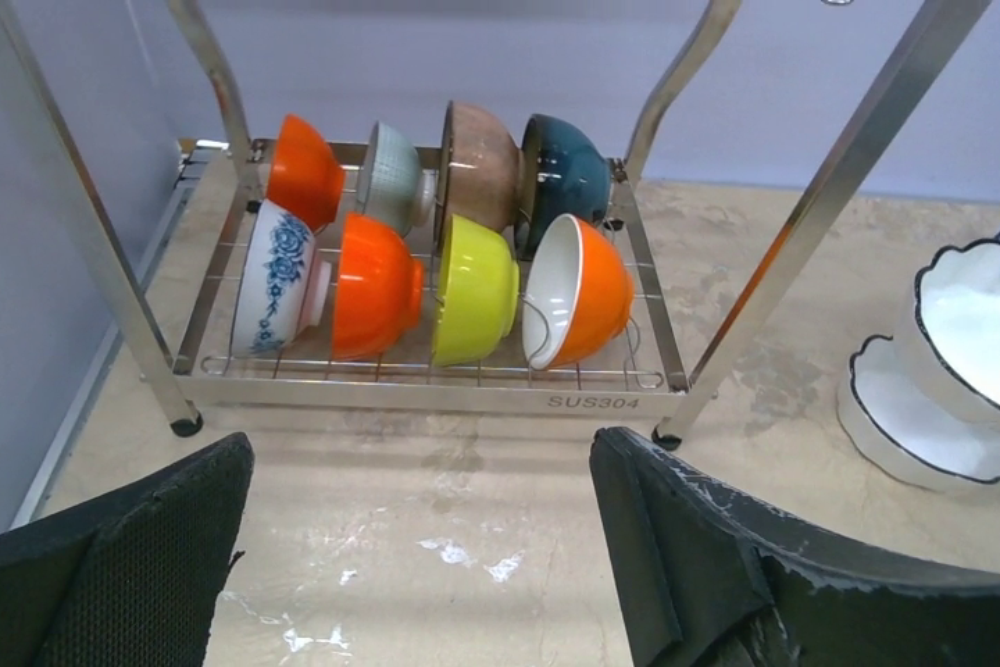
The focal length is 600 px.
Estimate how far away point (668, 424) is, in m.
0.46
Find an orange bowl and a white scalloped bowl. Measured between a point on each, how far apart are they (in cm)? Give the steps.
Orange bowl: at (382, 274), depth ~ 40.6 cm
White scalloped bowl: at (971, 316), depth ~ 42.4 cm
Offset across the image ~ 42.1 cm
Depth offset = 42.4 - 40.6 = 1.8 cm
Total distance = sqrt(offset across the image**2 + depth offset**2) = sqrt(42.1**2 + 1.8**2) = 42.1 cm
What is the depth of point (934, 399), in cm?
39.8
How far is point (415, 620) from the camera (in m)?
0.39
